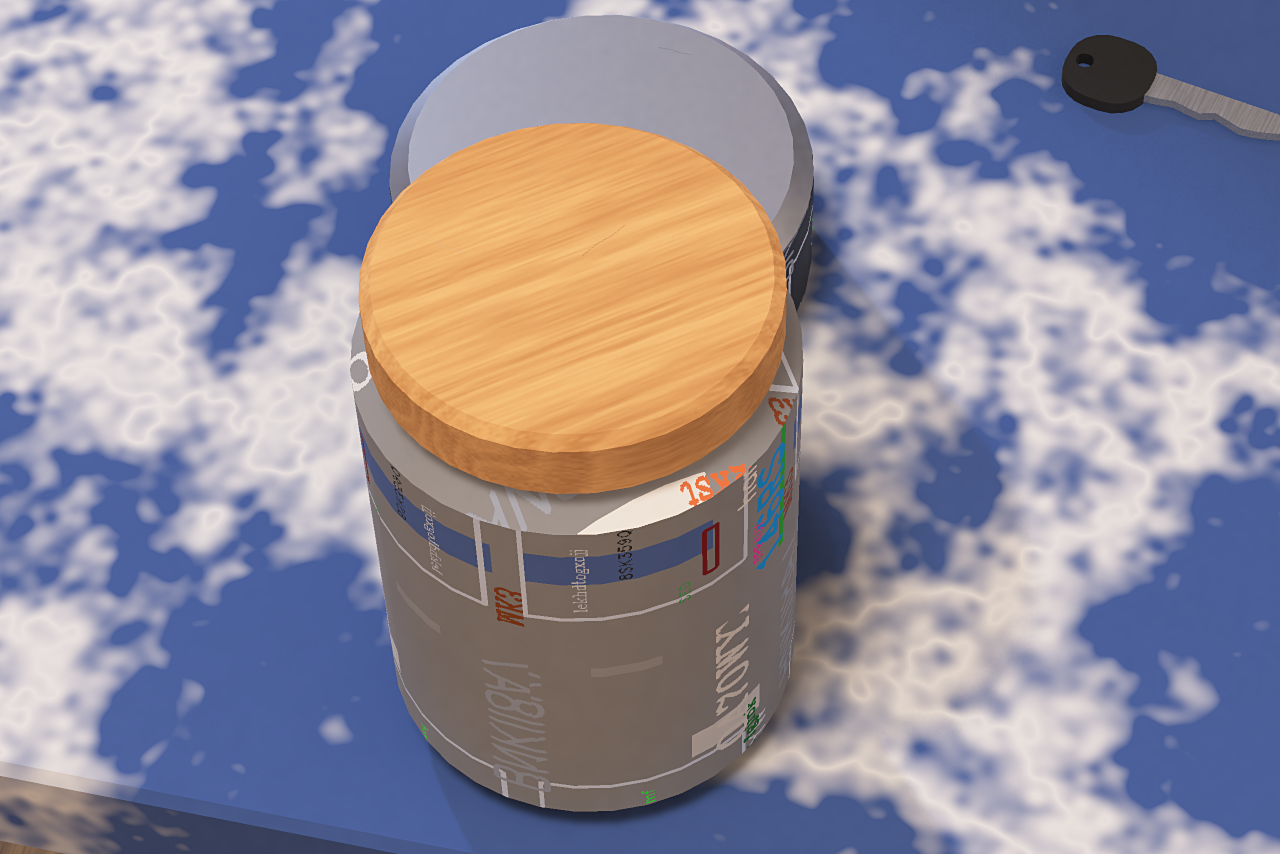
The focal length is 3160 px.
greater camera distance (the surface at (912, 458), the jar at (582, 461)): surface at (912, 458)
range to the key at (1139, 82) (inches): 26.8
farther from camera (the surface at (707, 10) vs the surface at (607, 168)): surface at (707, 10)
range to the surface at (764, 223) (inches): 20.3
direct distance the surface at (653, 155)–the jar at (582, 461) (inches): 2.4
